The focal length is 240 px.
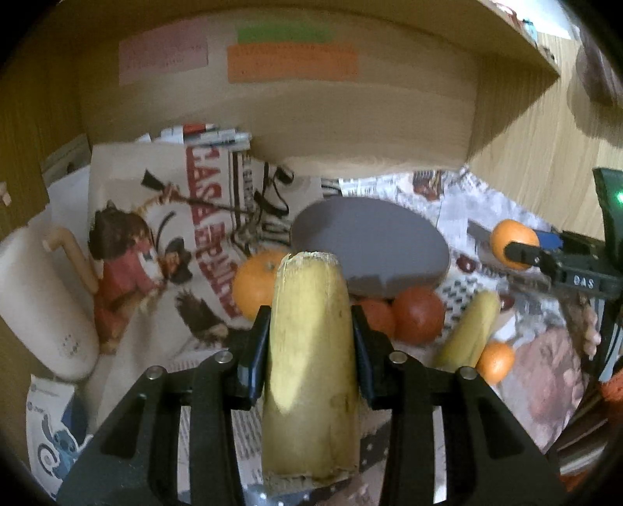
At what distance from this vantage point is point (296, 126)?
34.9 centimetres

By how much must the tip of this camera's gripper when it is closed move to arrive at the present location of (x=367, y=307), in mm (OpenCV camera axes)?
(41, 7, 38)

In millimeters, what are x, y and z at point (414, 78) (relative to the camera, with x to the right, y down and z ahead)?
(192, -322, 331)

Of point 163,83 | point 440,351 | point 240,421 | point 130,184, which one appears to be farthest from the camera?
point 163,83

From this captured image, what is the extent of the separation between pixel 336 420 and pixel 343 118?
1.344 feet

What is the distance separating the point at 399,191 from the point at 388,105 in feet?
0.574

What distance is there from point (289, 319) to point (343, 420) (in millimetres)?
45

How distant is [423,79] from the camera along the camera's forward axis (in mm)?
334

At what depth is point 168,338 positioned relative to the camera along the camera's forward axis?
0.176m

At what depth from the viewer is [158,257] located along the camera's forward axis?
229mm

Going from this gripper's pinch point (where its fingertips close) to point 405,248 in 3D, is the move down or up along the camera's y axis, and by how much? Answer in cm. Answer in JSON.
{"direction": "up", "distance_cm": 3.8}

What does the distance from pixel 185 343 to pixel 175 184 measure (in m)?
0.163

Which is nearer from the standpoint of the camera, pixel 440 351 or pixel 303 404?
pixel 303 404

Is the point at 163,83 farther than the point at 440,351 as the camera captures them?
Yes

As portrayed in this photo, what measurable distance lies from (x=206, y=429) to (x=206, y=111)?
14.88 inches

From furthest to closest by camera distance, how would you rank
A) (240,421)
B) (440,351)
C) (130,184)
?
(130,184) → (440,351) → (240,421)

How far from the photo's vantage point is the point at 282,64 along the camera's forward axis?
27.7 centimetres

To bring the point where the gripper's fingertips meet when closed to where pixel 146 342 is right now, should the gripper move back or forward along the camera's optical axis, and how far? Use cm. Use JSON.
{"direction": "forward", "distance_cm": 3.4}

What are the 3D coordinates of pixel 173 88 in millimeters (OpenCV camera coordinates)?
(-204, -240, 248)

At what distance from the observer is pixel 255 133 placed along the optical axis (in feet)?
1.106

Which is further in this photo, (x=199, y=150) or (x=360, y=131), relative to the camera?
(x=360, y=131)

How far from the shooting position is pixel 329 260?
11.7 centimetres

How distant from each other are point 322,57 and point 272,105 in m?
0.114

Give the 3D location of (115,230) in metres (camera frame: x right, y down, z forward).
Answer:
(-0.211, -0.022, 0.193)

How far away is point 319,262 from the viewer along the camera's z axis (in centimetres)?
11.4

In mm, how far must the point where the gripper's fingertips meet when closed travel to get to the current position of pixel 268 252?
87

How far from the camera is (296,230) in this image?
28.4 cm
